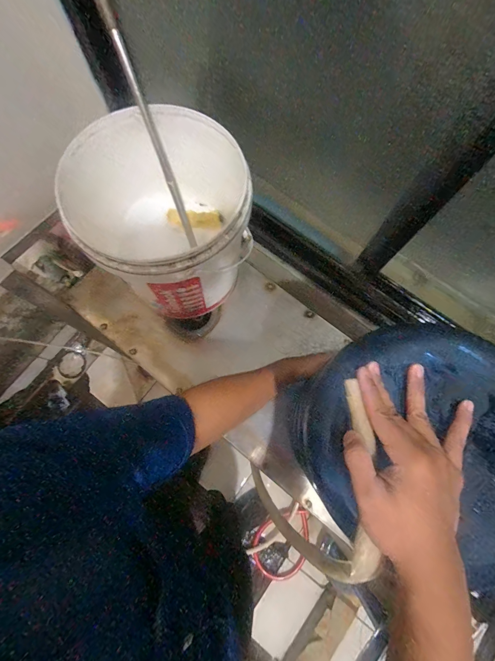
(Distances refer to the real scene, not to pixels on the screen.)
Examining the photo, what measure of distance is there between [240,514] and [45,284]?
3.629ft

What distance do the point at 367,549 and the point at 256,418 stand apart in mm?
419

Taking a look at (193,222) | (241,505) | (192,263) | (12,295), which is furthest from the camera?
(241,505)

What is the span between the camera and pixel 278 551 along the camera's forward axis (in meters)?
1.194

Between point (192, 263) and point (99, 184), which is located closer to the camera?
point (192, 263)

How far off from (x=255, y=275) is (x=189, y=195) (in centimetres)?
23.4

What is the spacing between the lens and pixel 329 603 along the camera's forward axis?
110.6 cm

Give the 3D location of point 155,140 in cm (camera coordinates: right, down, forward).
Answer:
(-17.0, -35.0, 56.4)

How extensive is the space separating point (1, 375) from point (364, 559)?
1304 mm

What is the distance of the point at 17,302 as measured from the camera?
0.987 metres

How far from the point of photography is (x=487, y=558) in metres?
0.479

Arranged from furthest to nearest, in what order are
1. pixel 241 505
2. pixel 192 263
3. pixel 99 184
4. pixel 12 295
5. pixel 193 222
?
pixel 241 505 → pixel 12 295 → pixel 193 222 → pixel 99 184 → pixel 192 263

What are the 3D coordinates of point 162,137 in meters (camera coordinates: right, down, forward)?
(-0.157, -0.355, 0.564)

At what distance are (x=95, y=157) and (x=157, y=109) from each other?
0.135m

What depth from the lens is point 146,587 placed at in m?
0.512

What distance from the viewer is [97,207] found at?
630 mm

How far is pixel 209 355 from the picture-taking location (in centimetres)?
73.7

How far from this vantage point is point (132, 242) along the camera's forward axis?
0.758m

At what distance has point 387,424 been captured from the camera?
277 mm

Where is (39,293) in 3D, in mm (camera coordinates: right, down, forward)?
(-699, -124, 1031)

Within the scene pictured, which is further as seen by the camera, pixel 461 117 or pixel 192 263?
pixel 461 117

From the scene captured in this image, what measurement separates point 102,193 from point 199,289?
28.3 cm

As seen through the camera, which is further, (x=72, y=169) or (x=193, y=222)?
(x=193, y=222)
